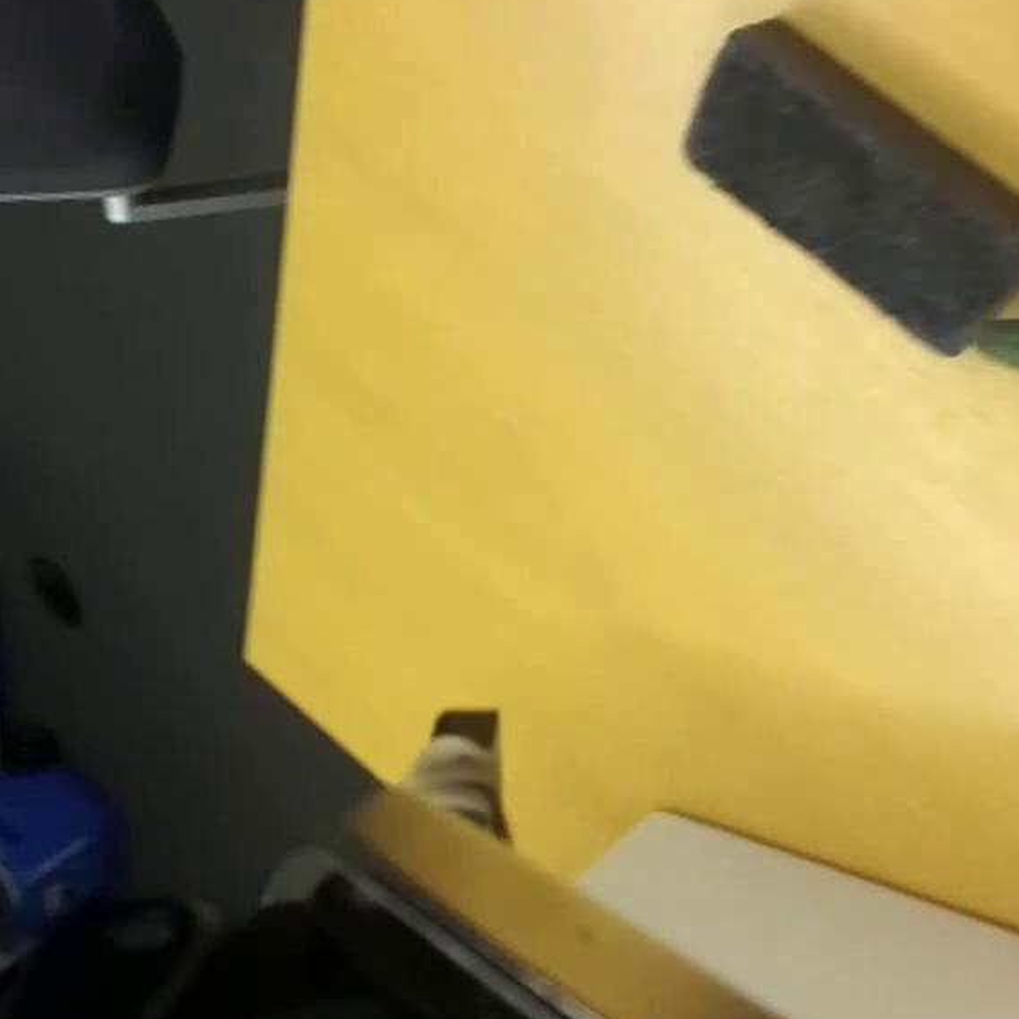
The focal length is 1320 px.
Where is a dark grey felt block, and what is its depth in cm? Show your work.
Pixel: (904, 217)
Endpoints: (711, 72), (1009, 297)
Span in pixels = √((1009 − 711)² + (297 − 72)²) = 373 px
Real span ≈ 12.5 cm
Depth = focal length × real span / span in pixels = 1320 × 12.5 / 373 = 44.2 cm
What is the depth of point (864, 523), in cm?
54.2
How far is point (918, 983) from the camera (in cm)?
58.5
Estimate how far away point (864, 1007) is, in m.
0.580
